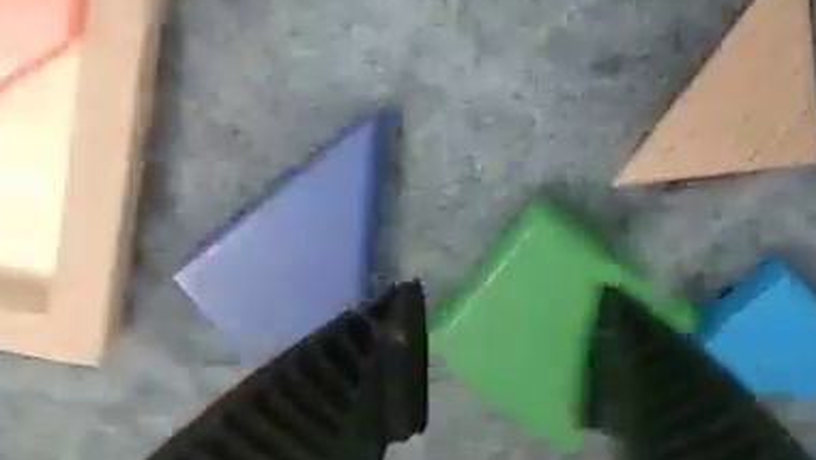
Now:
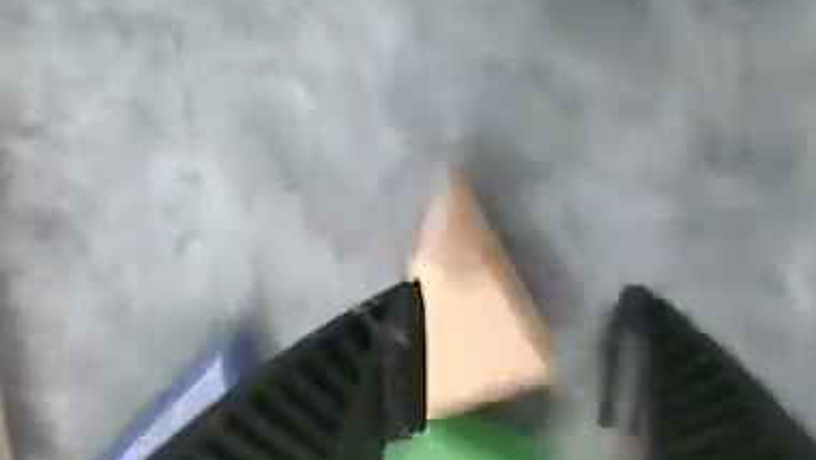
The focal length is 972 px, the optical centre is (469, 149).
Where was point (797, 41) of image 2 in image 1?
out of view
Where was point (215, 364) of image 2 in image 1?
[362, 131]
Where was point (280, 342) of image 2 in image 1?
[408, 133]
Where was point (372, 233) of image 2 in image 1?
[513, 36]
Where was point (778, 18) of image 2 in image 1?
out of view
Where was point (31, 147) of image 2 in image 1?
out of view
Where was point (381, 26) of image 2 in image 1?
out of view
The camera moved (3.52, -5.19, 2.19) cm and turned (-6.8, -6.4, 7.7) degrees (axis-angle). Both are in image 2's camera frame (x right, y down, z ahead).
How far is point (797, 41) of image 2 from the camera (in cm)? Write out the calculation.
In image 1: out of view, so can't triangulate
Depth: about 12.0 cm
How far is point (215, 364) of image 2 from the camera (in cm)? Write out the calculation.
In image 1: (362, 131)
Lens distortion: small
With the camera's turn undone = (362, 131) rotated by (6.8, 6.4, -7.7) degrees = (461, 23)
Parallax in y = 23 - 364 = -341 px
Pixels from centre = 23 - 149 = -126 px
Depth = (focal length * move down - pixels from centre * move ahead) / parallax = (972 * (-5.19) - (-126) * 2.19) / (-341) = (-5044.68 - (-275.94)) / (-341) = -4768.74 / (-341) = 14.0 cm
